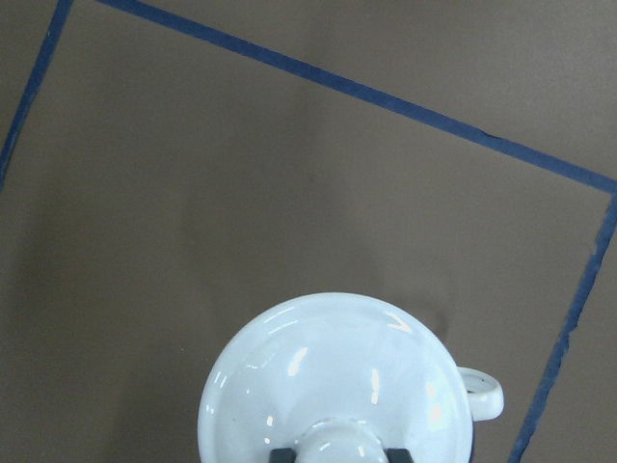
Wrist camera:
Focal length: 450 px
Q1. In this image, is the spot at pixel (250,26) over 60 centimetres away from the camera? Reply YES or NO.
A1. NO.

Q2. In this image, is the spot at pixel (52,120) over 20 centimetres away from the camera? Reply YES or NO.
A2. YES.

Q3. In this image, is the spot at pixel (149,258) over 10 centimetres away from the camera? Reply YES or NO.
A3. YES.

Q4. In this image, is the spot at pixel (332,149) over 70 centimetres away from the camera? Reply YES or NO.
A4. NO.

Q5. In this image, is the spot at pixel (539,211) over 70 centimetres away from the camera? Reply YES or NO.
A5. NO.

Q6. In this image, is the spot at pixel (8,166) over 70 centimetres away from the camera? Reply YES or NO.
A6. NO.

